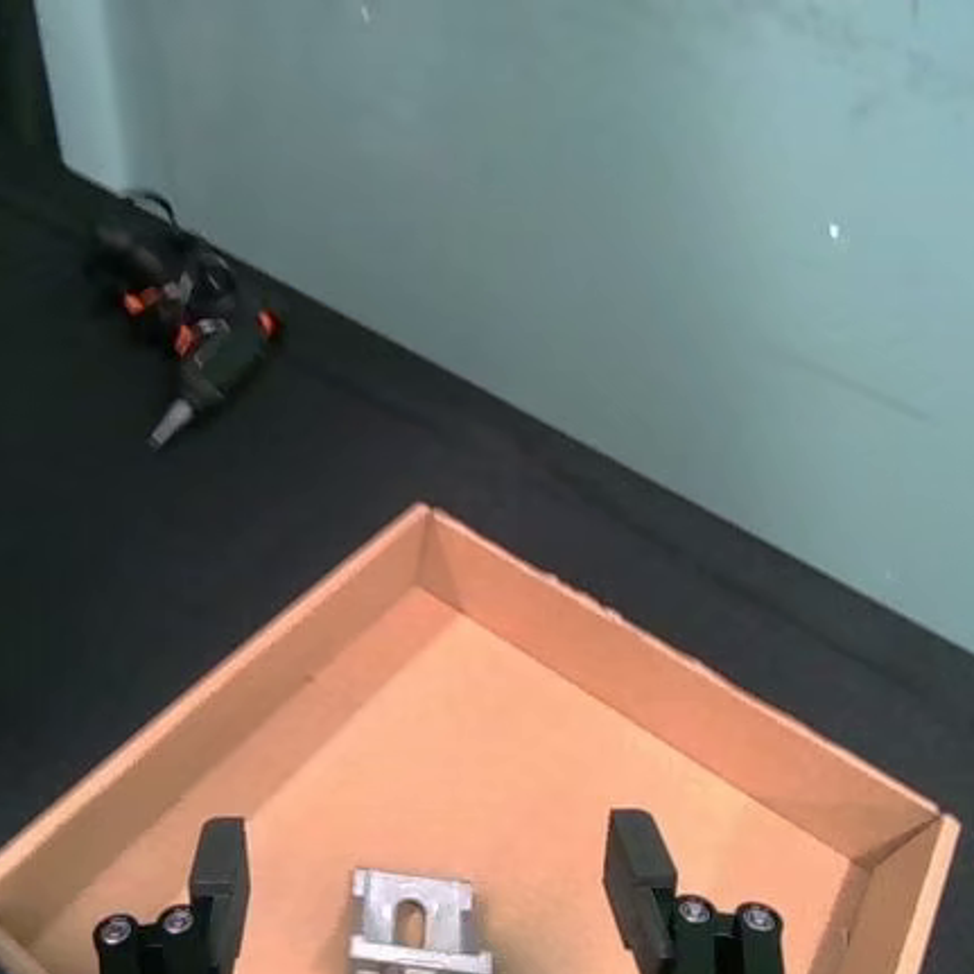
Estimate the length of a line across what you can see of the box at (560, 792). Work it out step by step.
Physical span ≈ 25.1 cm
Opposite edges: (91, 774), (936, 808)
Span in pixels = √((936 - 91)² + (808 - 774)²) = 846 px
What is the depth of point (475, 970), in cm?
21.4
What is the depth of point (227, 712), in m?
0.282
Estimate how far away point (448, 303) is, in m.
0.800
